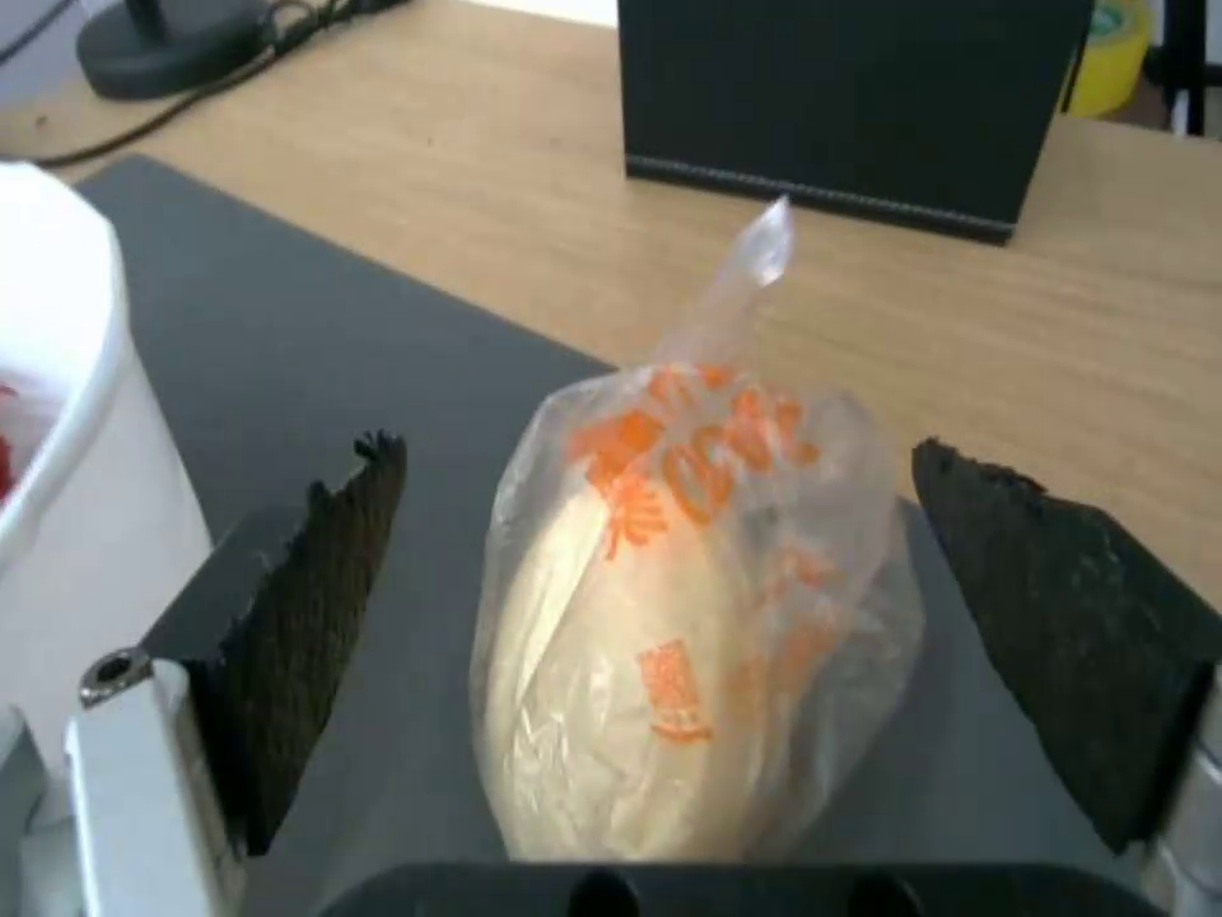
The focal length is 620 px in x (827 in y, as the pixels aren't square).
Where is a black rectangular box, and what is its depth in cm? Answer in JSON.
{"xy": [889, 110], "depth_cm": 29.2}
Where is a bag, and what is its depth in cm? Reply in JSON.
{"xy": [698, 632], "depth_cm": 12.4}
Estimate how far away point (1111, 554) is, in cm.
8.5
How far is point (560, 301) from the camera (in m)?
0.30
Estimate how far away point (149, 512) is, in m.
0.18
